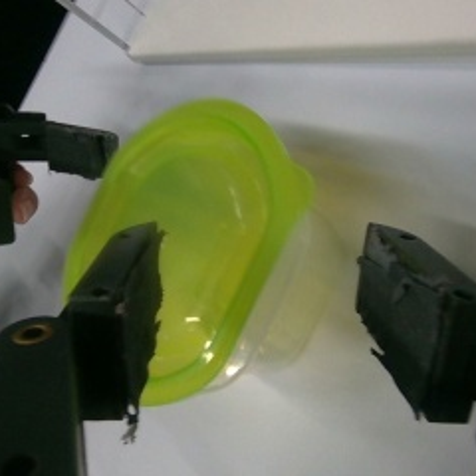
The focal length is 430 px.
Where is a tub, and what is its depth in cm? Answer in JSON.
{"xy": [215, 229], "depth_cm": 13.6}
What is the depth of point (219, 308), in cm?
12.4
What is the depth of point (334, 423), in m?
0.148
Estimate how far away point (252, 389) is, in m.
0.173
